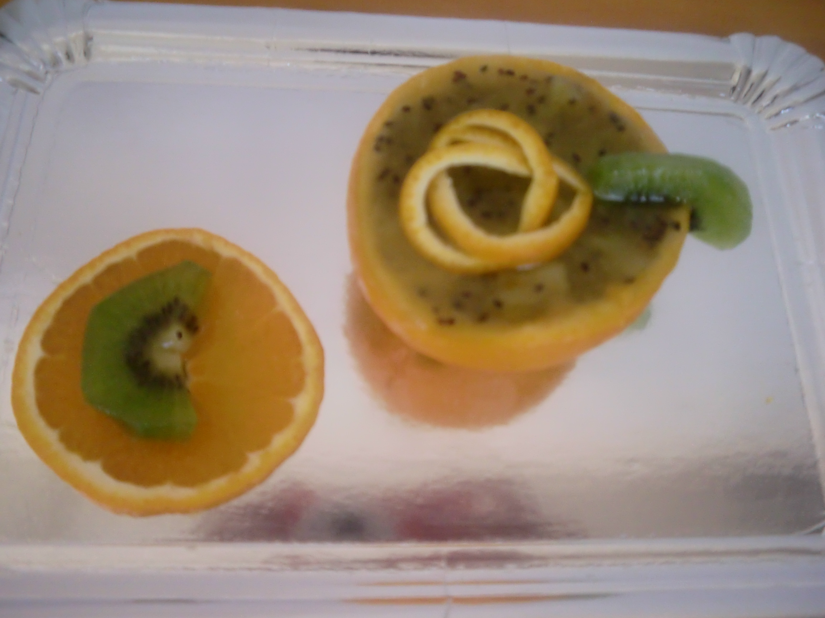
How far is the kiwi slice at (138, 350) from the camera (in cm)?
17.2
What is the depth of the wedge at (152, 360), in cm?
17.2
